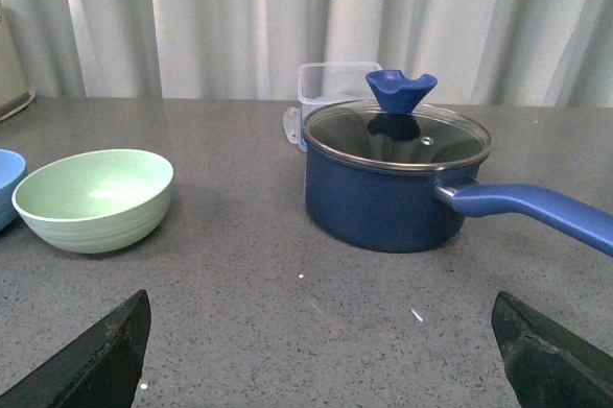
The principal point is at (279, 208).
Give me the position of the long blue handle, taking the gripper's closed fingertip point as the reference, in inches along the camera axes (x right, y up, z backward).
(6.1, 0.9, -6.4)
